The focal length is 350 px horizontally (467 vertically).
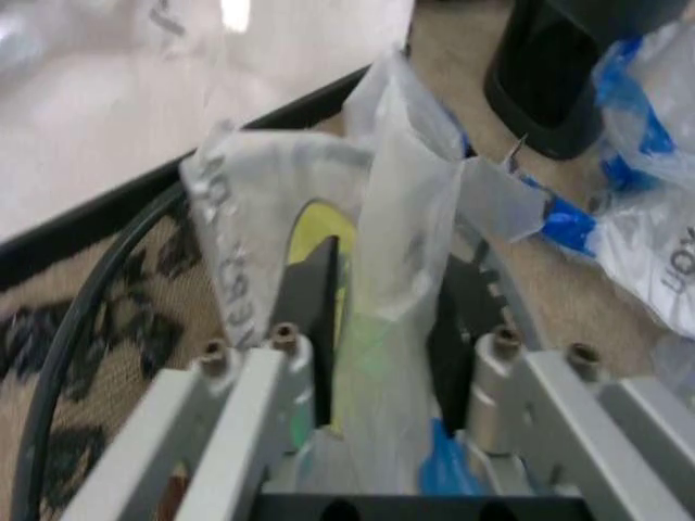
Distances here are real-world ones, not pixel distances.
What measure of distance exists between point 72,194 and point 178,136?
126 millimetres

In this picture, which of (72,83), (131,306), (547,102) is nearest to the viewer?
(72,83)

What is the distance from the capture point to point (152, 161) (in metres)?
0.434

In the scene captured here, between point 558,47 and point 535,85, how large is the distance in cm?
5.5

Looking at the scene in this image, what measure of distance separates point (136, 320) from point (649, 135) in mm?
666

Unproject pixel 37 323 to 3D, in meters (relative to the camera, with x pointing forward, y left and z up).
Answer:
(0.405, 0.358, -0.052)

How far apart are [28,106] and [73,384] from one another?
22.0cm

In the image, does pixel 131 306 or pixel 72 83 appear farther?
pixel 131 306

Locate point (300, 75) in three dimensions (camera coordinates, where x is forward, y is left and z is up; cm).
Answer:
(50.4, 6.6, 20.1)

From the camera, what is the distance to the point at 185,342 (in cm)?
42.6

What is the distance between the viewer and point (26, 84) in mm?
301

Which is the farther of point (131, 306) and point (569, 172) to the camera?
point (569, 172)

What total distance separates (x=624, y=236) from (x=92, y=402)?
713mm

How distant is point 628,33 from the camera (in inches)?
19.19

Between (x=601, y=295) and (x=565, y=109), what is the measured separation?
0.759 feet

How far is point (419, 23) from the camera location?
746 mm

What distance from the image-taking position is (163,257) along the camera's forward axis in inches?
18.31

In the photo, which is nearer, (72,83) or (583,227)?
(72,83)

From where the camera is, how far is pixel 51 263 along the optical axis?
43.5 centimetres

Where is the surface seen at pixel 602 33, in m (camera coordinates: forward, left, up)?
(0.500, -0.364, 0.246)

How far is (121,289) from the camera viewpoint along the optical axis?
0.438 m

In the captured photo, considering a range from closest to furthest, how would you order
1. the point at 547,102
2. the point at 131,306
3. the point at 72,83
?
the point at 72,83, the point at 131,306, the point at 547,102

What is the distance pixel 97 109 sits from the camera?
359mm
